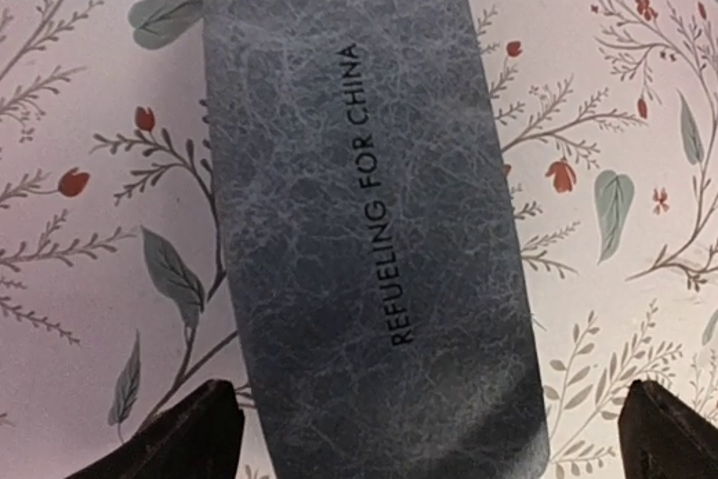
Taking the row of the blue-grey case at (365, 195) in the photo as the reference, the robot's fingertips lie below it.
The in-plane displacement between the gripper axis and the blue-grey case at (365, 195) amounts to 0.014 metres to the left and 0.041 metres up.
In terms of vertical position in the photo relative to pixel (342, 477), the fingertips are further up.
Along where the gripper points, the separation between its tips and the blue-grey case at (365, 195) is 0.024 metres.
